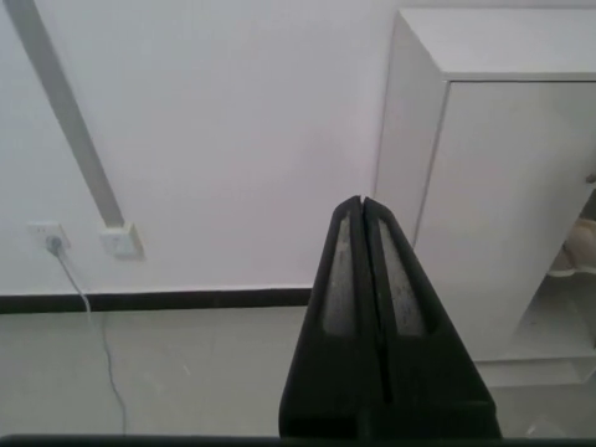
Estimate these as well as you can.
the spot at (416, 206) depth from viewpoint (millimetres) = 557
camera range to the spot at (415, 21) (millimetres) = 571
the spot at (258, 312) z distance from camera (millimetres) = 1128
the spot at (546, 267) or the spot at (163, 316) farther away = spot at (163, 316)
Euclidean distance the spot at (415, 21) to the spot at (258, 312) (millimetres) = 817
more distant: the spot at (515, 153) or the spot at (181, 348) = spot at (181, 348)
